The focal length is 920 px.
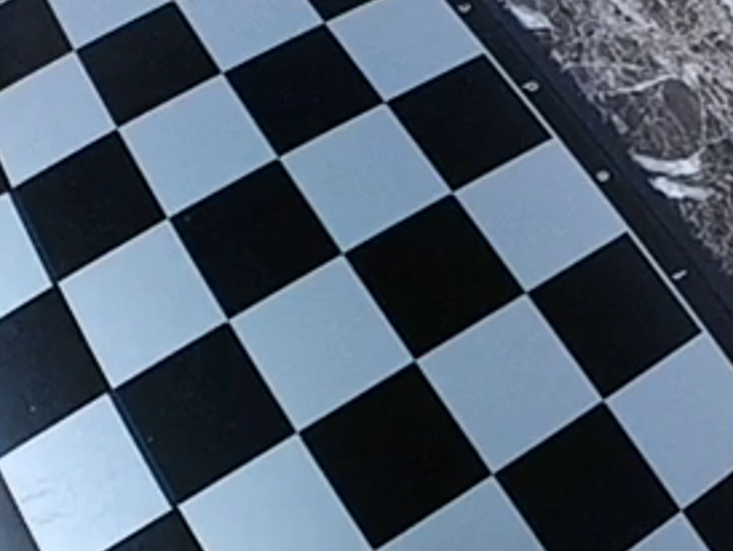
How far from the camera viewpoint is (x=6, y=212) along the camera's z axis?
22.6cm

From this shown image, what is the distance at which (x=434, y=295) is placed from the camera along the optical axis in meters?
0.216

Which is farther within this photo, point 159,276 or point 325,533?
point 159,276

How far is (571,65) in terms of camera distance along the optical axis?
0.262 metres

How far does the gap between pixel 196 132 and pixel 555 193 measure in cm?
9.3

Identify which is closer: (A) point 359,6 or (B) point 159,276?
(B) point 159,276

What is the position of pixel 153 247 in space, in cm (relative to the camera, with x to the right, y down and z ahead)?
(-5.2, -0.7, 22.1)

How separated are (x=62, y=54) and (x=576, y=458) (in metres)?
0.174

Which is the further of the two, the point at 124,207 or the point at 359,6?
the point at 359,6

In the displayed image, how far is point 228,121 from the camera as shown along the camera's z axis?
0.771 feet

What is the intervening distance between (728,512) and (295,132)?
0.465 ft

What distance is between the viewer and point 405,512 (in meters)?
0.196

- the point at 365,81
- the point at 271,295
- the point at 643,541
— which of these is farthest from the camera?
the point at 365,81

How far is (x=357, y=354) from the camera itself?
210 mm

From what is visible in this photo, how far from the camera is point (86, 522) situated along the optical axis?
0.195 metres

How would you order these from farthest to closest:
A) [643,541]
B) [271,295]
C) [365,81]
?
[365,81] > [271,295] > [643,541]

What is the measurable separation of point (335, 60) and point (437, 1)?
0.035 meters

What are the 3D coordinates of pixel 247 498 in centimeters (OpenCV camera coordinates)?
(-2.7, 4.9, 19.8)

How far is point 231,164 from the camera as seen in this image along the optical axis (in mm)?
230

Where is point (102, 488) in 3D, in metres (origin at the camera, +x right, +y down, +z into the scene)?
(-0.060, 0.047, 0.198)

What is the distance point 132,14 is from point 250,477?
0.135 m

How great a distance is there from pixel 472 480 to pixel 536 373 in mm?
29

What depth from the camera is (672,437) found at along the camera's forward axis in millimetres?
202
